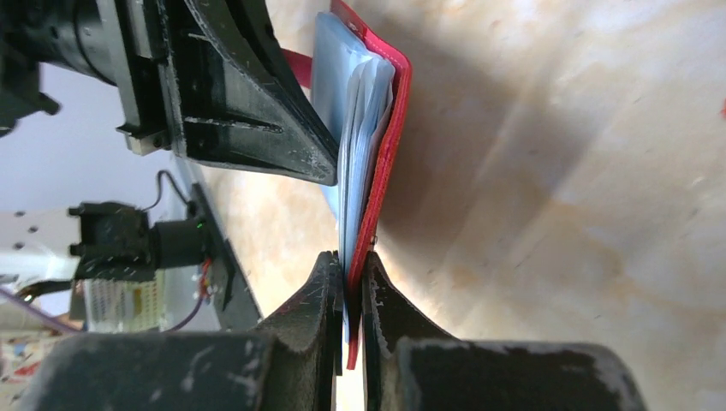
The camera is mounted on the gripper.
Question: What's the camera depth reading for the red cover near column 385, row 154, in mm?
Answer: 119 millimeters

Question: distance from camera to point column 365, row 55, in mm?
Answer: 147 millimeters

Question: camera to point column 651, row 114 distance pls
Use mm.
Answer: 102 millimeters

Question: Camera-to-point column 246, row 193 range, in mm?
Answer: 387 millimeters

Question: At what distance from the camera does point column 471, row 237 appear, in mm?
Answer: 155 millimeters

